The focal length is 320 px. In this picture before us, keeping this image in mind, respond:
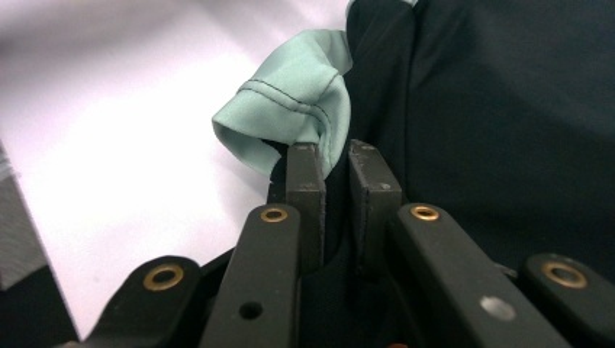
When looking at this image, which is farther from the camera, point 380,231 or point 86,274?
point 86,274

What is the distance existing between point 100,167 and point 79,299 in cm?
5.1

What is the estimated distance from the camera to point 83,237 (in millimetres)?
112

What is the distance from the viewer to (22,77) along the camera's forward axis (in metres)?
0.156

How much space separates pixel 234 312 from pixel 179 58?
0.467ft

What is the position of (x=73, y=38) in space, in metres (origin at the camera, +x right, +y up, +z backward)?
(-0.125, 0.074, -0.168)

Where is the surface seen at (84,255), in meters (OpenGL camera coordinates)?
(-0.077, -0.028, -0.108)

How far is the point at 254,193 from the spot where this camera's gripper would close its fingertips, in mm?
27

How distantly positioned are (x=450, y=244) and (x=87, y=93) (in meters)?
0.166

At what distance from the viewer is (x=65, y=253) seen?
0.359 ft

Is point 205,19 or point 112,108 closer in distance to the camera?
point 112,108

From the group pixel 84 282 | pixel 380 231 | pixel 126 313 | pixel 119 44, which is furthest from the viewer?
pixel 119 44

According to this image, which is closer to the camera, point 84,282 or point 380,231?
point 380,231

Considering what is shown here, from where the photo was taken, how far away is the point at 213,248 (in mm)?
107

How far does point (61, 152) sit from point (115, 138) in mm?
23

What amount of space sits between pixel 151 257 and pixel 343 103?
0.270ft

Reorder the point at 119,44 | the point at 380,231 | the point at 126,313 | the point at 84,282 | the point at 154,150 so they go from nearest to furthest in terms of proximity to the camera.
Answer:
the point at 126,313
the point at 380,231
the point at 84,282
the point at 154,150
the point at 119,44

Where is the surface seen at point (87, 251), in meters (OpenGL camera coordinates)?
(-0.076, -0.027, -0.109)

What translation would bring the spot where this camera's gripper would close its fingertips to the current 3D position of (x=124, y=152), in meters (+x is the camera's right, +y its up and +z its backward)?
(-0.084, 0.017, -0.017)

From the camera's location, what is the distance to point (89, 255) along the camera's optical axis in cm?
10.8

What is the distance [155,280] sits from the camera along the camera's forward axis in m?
0.060

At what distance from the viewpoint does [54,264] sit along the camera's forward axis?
10.8 cm

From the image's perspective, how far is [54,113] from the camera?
143mm

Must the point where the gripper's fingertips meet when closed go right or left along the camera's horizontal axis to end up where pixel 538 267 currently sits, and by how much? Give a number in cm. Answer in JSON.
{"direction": "right", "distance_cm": 3.7}

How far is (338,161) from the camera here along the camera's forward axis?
100mm

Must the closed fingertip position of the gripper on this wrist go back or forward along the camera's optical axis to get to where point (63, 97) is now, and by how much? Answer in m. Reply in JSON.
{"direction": "forward", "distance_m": 0.035}

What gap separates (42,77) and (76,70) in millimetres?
16
